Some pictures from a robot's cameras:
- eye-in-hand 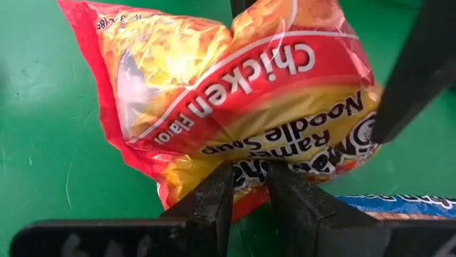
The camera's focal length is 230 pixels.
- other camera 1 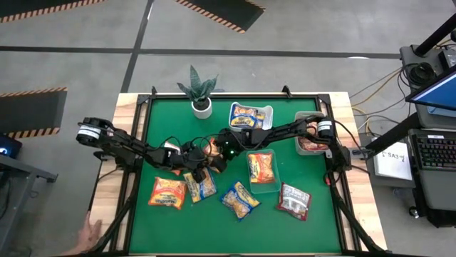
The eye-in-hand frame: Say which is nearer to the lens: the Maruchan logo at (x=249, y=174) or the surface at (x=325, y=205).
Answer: surface at (x=325, y=205)
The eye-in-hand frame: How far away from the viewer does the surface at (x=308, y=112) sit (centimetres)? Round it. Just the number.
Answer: 8
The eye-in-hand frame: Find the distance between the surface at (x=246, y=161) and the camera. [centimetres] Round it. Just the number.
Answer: 10
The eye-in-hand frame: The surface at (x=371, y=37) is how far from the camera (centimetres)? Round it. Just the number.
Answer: 16
